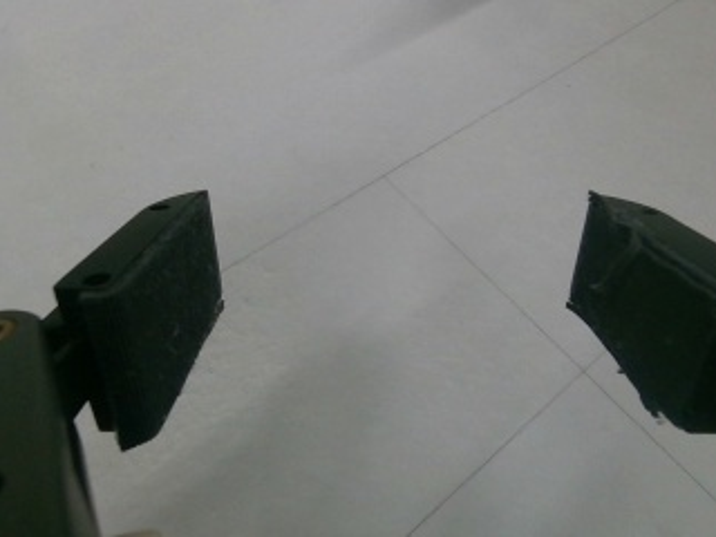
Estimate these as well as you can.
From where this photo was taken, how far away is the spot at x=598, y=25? I'd say 22.5 centimeters.
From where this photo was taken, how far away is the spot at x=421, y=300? I'd say 15.2 centimeters.
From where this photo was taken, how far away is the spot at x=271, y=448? I'd say 12.9 centimeters.
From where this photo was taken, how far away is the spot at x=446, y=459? I'd say 12.8 centimeters.
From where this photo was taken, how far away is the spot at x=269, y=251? I'd say 16.0 centimeters.
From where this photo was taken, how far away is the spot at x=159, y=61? I'd say 20.7 centimeters.
